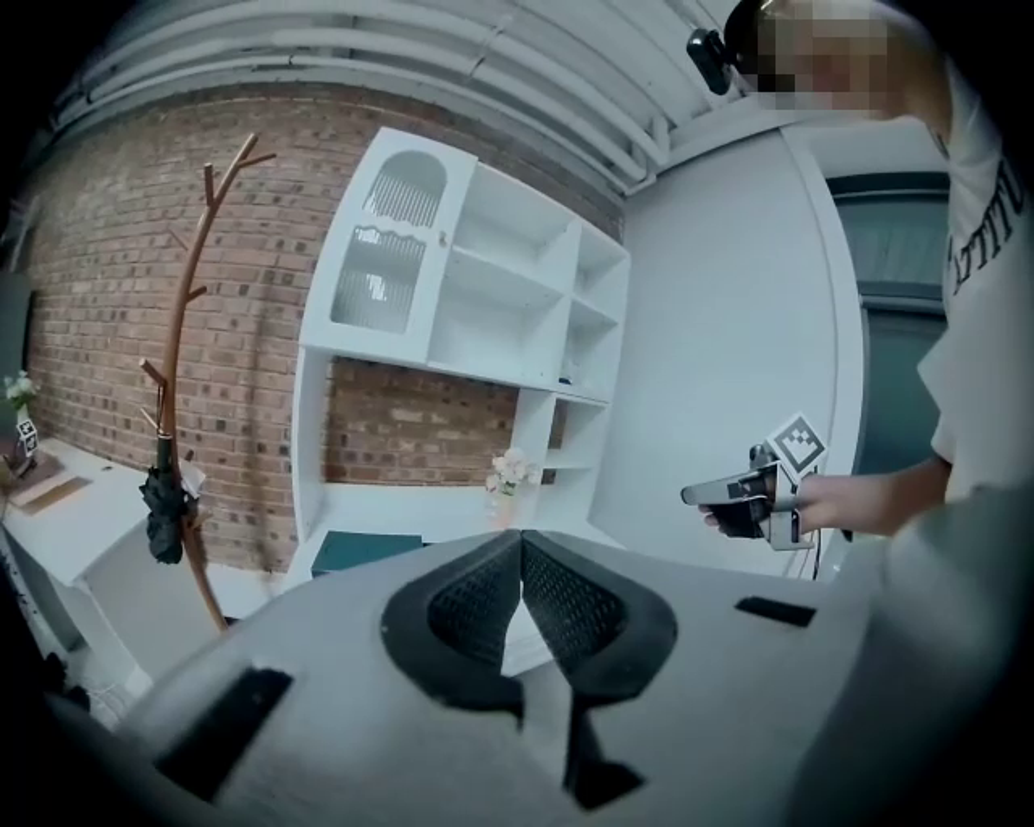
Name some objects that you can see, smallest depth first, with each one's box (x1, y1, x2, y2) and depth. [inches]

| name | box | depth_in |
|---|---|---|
| dark green box | [312, 531, 423, 578] | 16.9 |
| white cabinet | [292, 129, 628, 543] | 20.7 |
| potted plant | [486, 447, 535, 530] | 28.6 |
| pink flower vase | [491, 491, 515, 531] | 31.9 |
| white desk | [283, 485, 620, 675] | 32.1 |

